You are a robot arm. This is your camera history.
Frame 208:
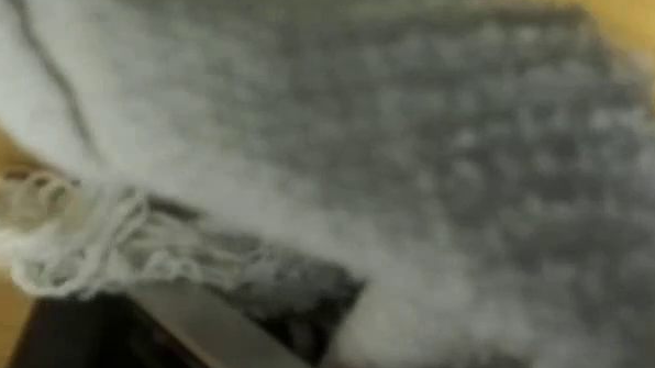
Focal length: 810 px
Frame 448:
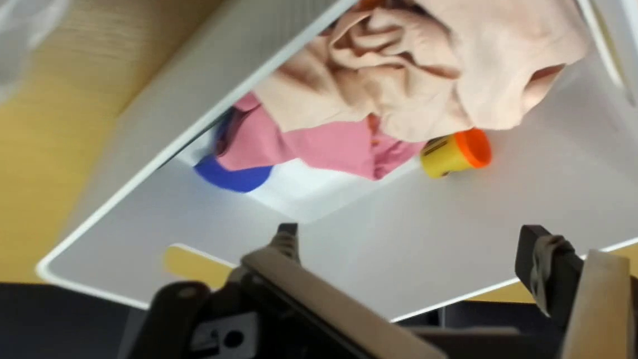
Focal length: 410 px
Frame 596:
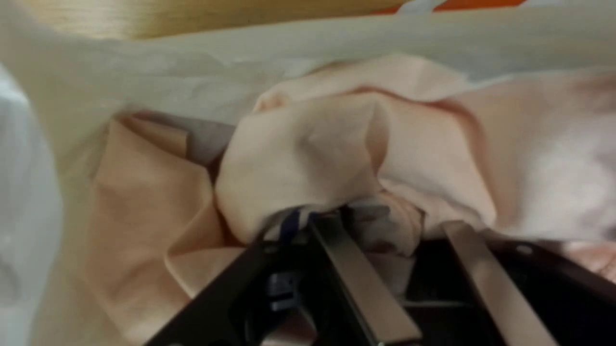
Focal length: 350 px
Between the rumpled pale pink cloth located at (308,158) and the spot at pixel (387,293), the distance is 6 centimetres.
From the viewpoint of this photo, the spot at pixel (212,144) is 16 centimetres away.
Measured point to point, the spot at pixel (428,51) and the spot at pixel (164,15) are 11 centimetres apart.
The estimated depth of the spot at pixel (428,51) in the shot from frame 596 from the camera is 13 centimetres.
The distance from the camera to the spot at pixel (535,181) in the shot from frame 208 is 9 centimetres.
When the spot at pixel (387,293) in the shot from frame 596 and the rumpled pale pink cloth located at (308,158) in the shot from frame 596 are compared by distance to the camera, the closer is the spot at pixel (387,293) in the shot from frame 596.
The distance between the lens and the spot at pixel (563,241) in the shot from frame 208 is 9 centimetres.
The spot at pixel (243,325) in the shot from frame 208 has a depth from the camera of 10 centimetres.
